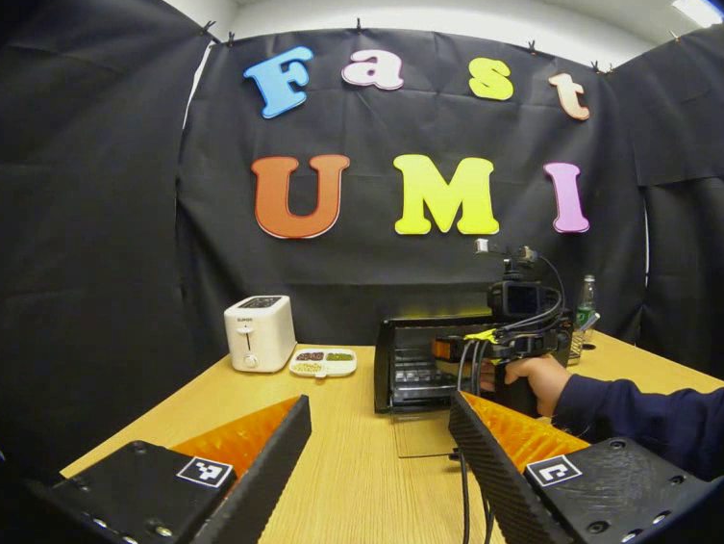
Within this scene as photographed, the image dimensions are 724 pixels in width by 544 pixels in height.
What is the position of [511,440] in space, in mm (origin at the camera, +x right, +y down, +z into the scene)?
(53, 71, 87)

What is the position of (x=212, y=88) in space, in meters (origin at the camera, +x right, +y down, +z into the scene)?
(-0.540, -0.721, 0.796)

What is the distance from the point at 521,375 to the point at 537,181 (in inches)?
33.27

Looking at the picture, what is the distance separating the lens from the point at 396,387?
0.456 m

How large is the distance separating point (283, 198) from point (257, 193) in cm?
8.8

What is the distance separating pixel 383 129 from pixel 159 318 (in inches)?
36.69

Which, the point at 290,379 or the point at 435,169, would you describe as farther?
the point at 435,169

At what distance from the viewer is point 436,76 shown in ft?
2.787

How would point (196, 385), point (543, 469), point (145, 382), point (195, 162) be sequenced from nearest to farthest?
point (543, 469), point (196, 385), point (145, 382), point (195, 162)

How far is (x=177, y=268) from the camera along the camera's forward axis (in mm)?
818

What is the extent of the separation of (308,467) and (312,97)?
3.527 feet

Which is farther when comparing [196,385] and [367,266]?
[367,266]

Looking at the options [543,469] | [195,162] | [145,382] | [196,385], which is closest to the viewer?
[543,469]

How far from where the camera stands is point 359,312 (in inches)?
34.64

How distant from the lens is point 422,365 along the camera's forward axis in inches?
20.27

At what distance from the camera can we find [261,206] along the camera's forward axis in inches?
34.31

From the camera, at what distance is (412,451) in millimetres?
331

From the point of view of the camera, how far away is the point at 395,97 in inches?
33.78

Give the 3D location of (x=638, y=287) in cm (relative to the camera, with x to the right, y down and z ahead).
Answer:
(100.3, 7.0, 77.6)

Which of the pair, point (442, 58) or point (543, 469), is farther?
point (442, 58)

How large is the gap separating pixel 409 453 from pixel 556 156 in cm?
108.1

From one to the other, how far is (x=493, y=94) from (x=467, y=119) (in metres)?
0.189

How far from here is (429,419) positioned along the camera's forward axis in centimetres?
40.7
